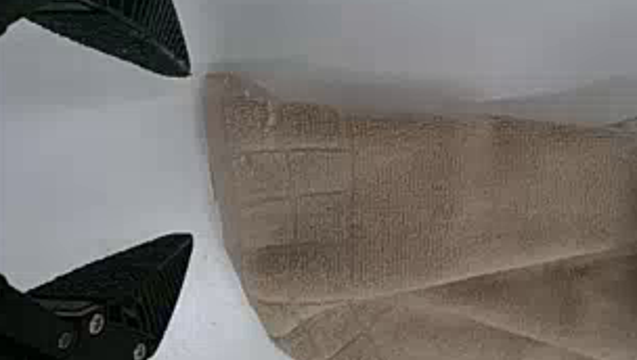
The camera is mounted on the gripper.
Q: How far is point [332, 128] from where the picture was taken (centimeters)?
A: Roughly 22.5 centimeters from the viewpoint.
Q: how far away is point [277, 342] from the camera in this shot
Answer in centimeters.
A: That's 27.8 centimeters.
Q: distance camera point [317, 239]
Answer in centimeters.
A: 25.1 centimeters or so.
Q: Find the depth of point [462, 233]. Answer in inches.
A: The camera is 9.4 inches from point [462, 233].
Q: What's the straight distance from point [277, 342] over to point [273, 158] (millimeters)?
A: The distance is about 117 millimeters.
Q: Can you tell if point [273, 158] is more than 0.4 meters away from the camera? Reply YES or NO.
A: NO
